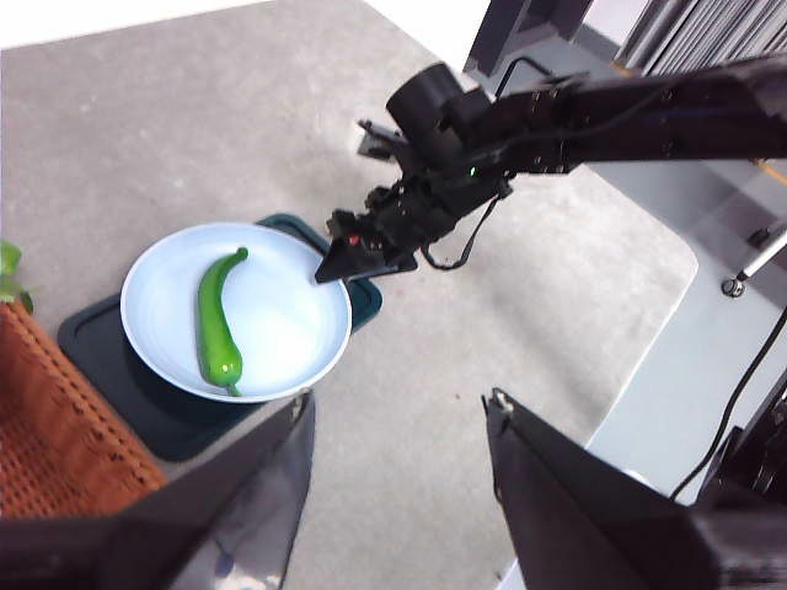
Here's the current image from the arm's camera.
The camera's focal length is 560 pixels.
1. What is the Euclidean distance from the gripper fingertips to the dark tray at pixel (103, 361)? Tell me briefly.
The dark tray at pixel (103, 361) is 41.8 cm away.
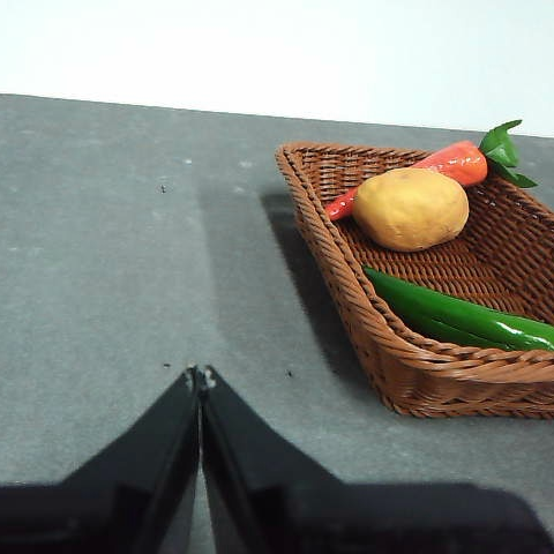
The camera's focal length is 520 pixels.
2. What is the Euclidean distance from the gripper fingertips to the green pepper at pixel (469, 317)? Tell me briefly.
The green pepper at pixel (469, 317) is 23.4 cm away.
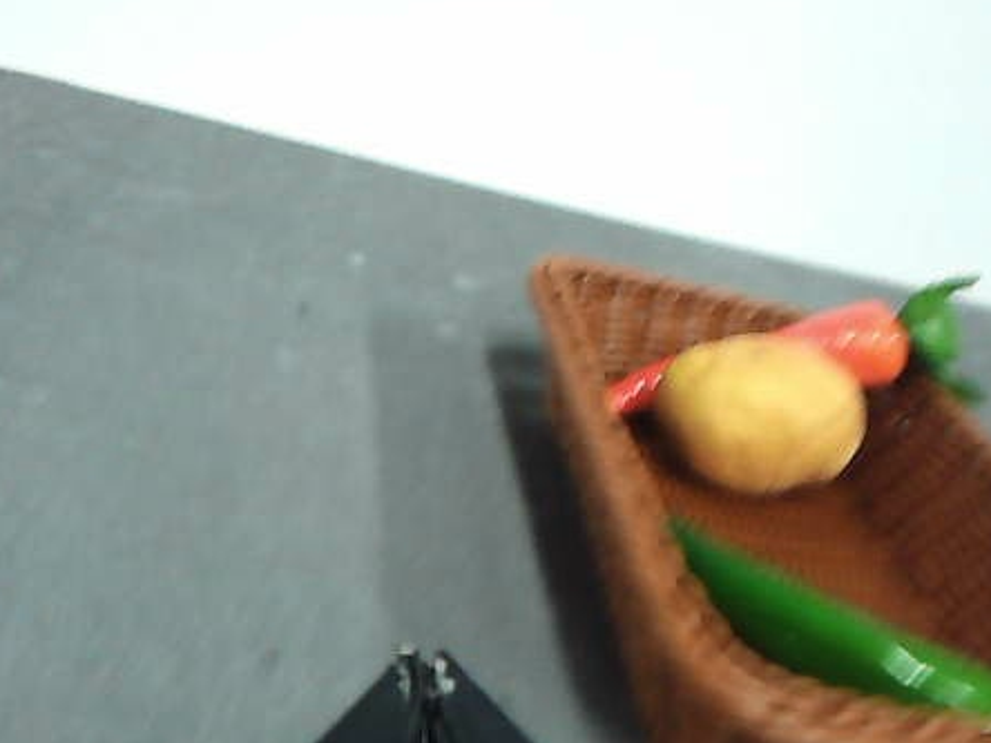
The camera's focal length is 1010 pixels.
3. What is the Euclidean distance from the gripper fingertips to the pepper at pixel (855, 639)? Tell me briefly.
The pepper at pixel (855, 639) is 23.3 cm away.
